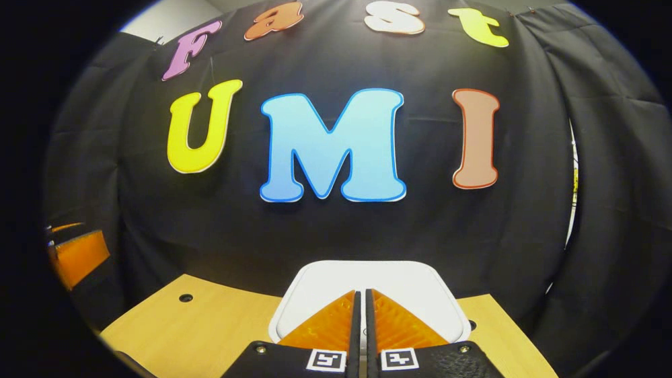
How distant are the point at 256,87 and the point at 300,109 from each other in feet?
0.530

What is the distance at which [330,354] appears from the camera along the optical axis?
0.059 m

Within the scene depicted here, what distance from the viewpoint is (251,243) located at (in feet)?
1.779

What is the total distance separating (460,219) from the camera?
0.472 meters

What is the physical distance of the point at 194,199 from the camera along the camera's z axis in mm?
550

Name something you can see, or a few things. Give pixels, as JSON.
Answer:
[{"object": "white bin", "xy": [367, 278]}, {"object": "wooden table", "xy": [198, 329]}]

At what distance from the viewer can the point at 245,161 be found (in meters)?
0.507

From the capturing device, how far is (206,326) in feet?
1.267

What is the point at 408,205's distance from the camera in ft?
1.543

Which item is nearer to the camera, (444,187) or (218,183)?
(444,187)

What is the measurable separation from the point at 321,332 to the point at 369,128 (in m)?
0.434

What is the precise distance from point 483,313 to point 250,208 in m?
0.737

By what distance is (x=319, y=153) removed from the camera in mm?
466

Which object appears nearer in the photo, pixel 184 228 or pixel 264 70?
pixel 264 70

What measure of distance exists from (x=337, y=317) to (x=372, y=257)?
42.9 cm

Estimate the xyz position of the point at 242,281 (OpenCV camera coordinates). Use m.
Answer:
(-0.307, 0.323, 0.580)

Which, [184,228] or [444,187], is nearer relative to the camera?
[444,187]

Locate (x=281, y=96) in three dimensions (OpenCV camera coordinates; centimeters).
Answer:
(-13.9, -25.7, 47.4)
